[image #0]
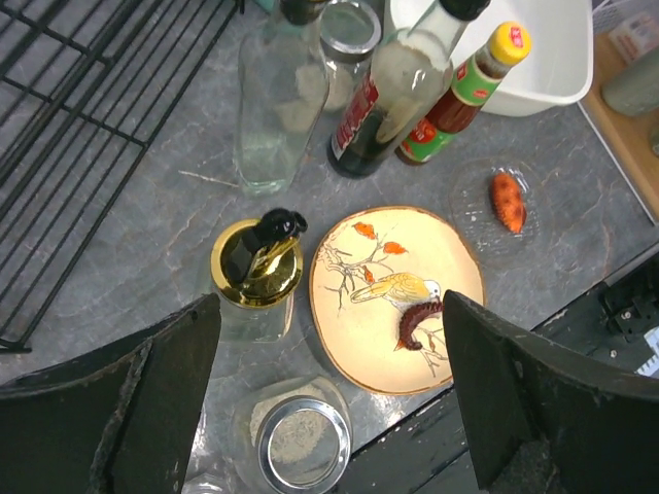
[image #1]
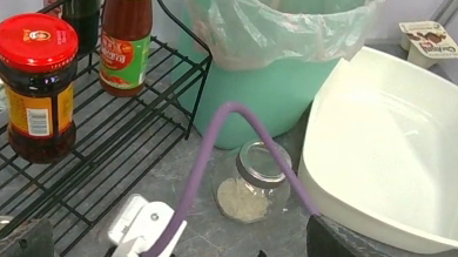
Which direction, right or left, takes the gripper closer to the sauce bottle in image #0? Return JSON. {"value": "right"}
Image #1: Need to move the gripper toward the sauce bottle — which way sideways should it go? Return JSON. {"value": "left"}
